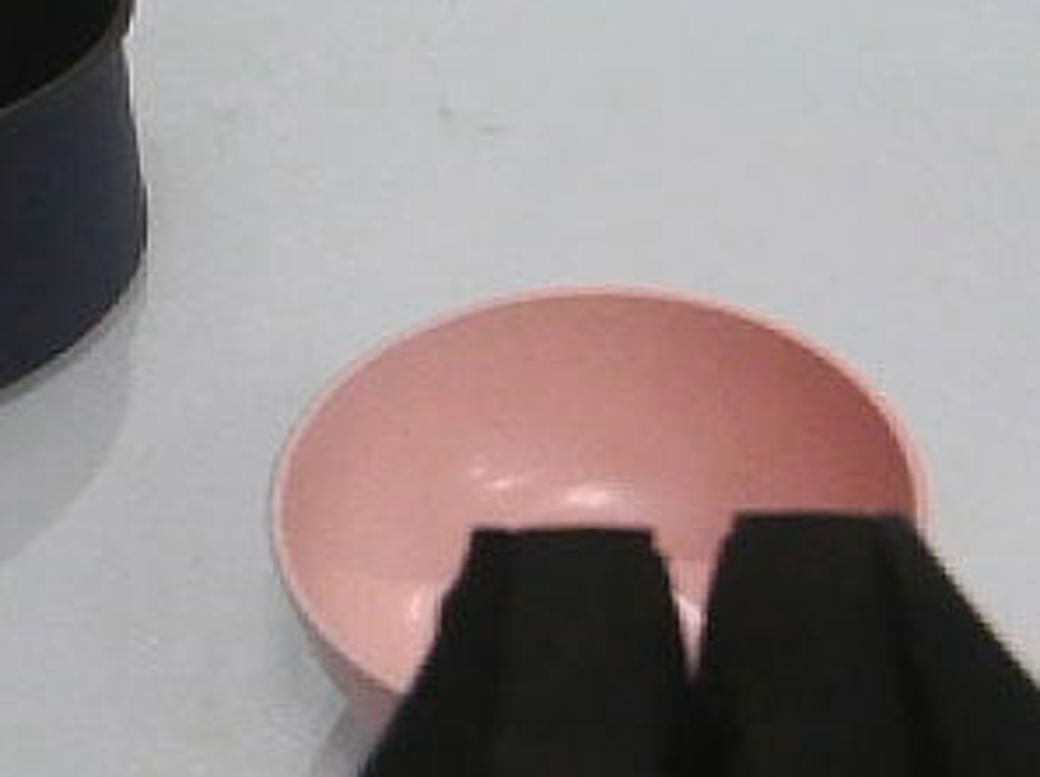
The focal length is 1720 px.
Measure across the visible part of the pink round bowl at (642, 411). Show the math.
Actual size ≈ 13.4 cm
Opposite edges: (277, 557), (873, 398)
Apparent size = sqrt((873 - 277)^2 + (557 - 398)^2) = 617 px
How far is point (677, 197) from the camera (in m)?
0.561
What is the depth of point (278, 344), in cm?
48.6
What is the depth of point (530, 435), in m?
0.411
